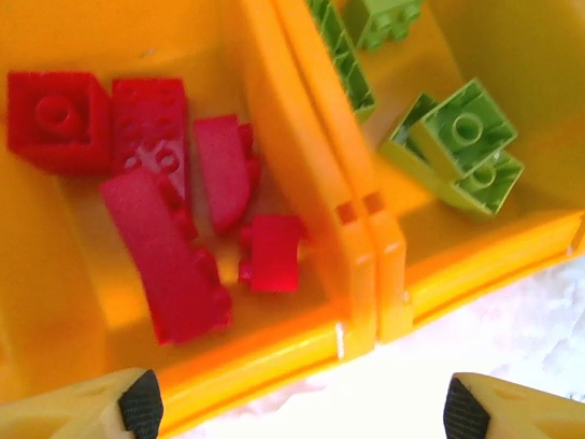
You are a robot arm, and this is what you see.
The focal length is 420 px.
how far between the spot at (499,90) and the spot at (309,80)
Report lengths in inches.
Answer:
It's about 4.8 inches.
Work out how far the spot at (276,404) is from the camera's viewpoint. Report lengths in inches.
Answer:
7.9 inches.
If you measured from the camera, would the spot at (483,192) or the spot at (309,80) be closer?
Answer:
The nearer one is the spot at (309,80).
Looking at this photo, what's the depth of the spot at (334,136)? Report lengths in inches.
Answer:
About 5.6 inches from the camera.
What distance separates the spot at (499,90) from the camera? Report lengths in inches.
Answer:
Around 8.4 inches.
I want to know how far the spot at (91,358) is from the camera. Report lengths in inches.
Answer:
6.7 inches.
